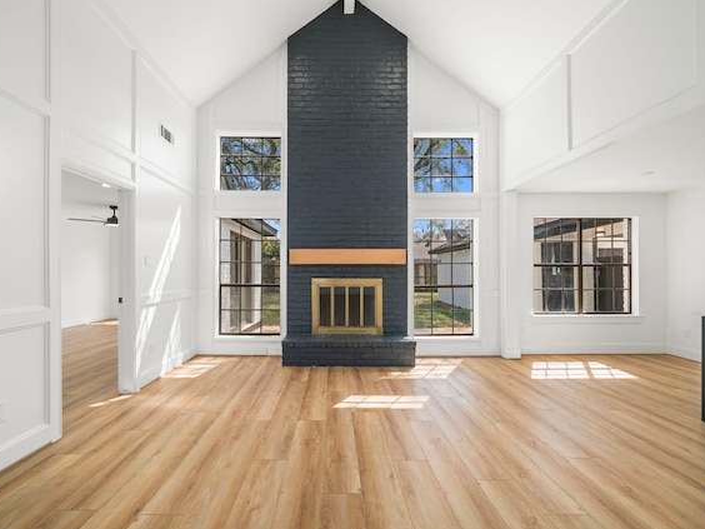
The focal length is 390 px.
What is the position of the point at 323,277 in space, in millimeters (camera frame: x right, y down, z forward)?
(-424, 178, 5494)

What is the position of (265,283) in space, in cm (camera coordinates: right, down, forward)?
(-131, 28, 578)

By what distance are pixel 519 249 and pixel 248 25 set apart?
4690mm

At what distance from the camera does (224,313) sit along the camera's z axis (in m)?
5.74

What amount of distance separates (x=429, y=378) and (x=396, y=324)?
3.73 ft

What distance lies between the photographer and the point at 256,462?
8.01ft

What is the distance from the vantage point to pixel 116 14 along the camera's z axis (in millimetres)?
3414

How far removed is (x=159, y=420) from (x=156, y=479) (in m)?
0.99

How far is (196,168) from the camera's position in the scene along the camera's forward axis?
5551 millimetres

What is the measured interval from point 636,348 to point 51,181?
7.23 m

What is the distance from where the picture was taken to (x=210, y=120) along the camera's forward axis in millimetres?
5557

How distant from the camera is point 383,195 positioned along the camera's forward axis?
553 centimetres

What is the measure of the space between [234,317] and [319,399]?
8.47 ft

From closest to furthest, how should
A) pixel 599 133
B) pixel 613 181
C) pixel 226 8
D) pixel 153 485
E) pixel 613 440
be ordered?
pixel 153 485 < pixel 613 440 < pixel 599 133 < pixel 226 8 < pixel 613 181

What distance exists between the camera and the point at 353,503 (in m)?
2.02

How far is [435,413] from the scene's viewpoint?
3.36 m

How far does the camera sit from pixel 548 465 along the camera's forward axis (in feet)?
8.08

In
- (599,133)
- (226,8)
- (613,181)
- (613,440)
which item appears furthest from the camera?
(613,181)

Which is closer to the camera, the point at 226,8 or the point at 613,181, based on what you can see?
the point at 226,8

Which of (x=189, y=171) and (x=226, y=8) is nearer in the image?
(x=226, y=8)

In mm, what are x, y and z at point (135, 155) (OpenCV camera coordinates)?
(-2186, -1093, 3840)

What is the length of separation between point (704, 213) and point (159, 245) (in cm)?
702

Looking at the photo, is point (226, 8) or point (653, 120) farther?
point (226, 8)
